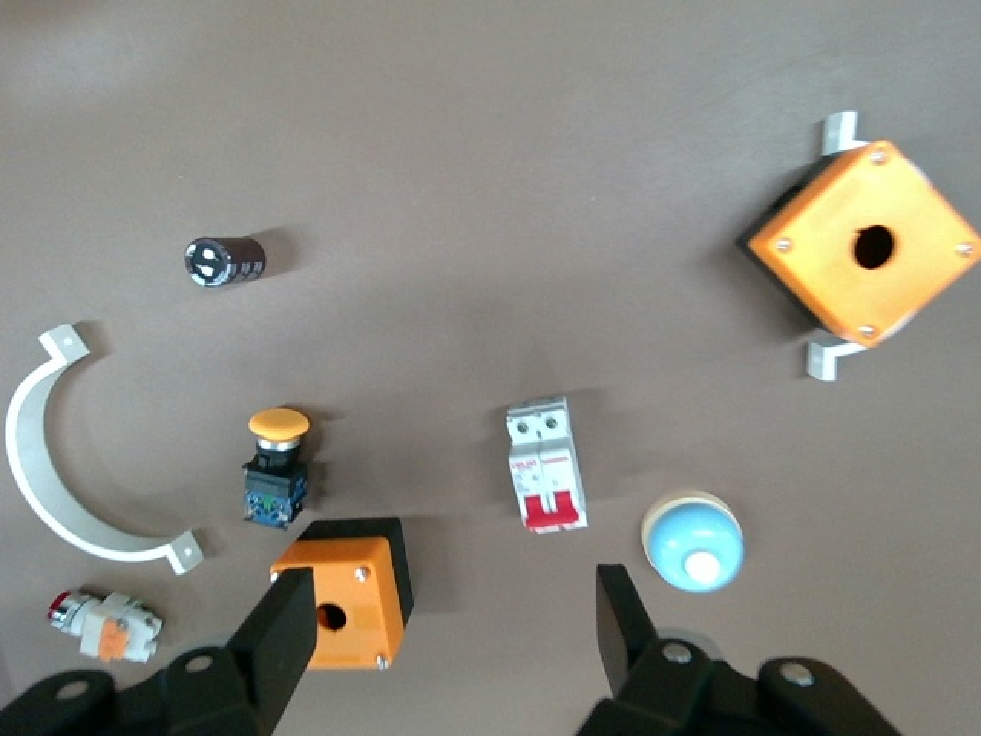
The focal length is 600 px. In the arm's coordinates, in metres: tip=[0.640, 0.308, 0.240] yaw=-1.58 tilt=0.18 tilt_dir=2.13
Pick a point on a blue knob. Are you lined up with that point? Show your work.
Blue knob: pixel (690, 532)
Where the gripper would land: (529, 383)
Gap right in the image ≈ 0.105 m
Gap up in the image ≈ -0.088 m
Image right, in the arm's axes = (cos(yaw), sin(yaw)) = (cos(-1.58), sin(-1.58)) = (-0.009, -1.000)
Image up, in the arm's axes = (-sin(yaw), cos(yaw)) = (1.000, -0.009)
Move = gap right × image right + gap up × image up = 0.105 × (-0.009, -1.000) + (-0.088) × (1.000, -0.009) = (-0.089, -0.104) m
Goal = tip + move = (0.640, 0.308) + (-0.089, -0.104) = (0.551, 0.204) m
Length of the move = √((-0.089)² + (-0.104)²) = 0.137 m
Lined up (within 0.02 m)? 0.137 ≥ 0.02, so no
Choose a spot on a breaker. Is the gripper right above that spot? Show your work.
Breaker: pixel (543, 448)
Where the gripper would land: (529, 383)
Gap right in the image ≈ 0.013 m
Gap up in the image ≈ -0.026 m
Image right, in the arm's axes = (cos(yaw), sin(yaw)) = (cos(-1.58), sin(-1.58)) = (-0.009, -1.000)
Image up, in the arm's axes = (-sin(yaw), cos(yaw)) = (1.000, -0.009)
Move = gap right × image right + gap up × image up = 0.013 × (-0.009, -1.000) + (-0.026) × (1.000, -0.009) = (-0.026, -0.013) m
Goal = tip + move = (0.640, 0.308) + (-0.026, -0.013) = (0.614, 0.295) m
Length of the move = √((-0.026)² + (-0.013)²) = 0.029 m
Lined up (within 0.02 m)? 0.029 ≥ 0.02, so no
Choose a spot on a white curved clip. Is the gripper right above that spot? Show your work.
White curved clip: pixel (52, 502)
Where the gripper would land: (529, 383)
Gap right in the image ≈ -0.372 m
Gap up in the image ≈ -0.101 m
Image right, in the arm's axes = (cos(yaw), sin(yaw)) = (cos(-1.58), sin(-1.58)) = (-0.009, -1.000)
Image up, in the arm's axes = (-sin(yaw), cos(yaw)) = (1.000, -0.009)
Move = gap right × image right + gap up × image up = -0.372 × (-0.009, -1.000) + (-0.101) × (1.000, -0.009) = (-0.098, 0.373) m
Goal = tip + move = (0.640, 0.308) + (-0.098, 0.373) = (0.542, 0.681) m
Length of the move = √((-0.098)² + 0.373²) = 0.386 m
Lined up (within 0.02 m)? 0.386 ≥ 0.02, so no
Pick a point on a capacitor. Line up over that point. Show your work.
Capacitor: pixel (216, 261)
Where the gripper would land: (529, 383)
Gap right in the image ≈ -0.185 m
Gap up in the image ≈ 0.083 m
Image right, in the arm's axes = (cos(yaw), sin(yaw)) = (cos(-1.58), sin(-1.58)) = (-0.009, -1.000)
Image up, in the arm's axes = (-sin(yaw), cos(yaw)) = (1.000, -0.009)
Move = gap right × image right + gap up × image up = -0.185 × (-0.009, -1.000) + 0.083 × (1.000, -0.009) = (0.085, 0.184) m
Goal = tip + move = (0.640, 0.308) + (0.085, 0.184) = (0.725, 0.492) m
Length of the move = √(0.085² + 0.184²) = 0.203 m
Lined up already (within 0.02 m)? 0.203 ≥ 0.02, so no
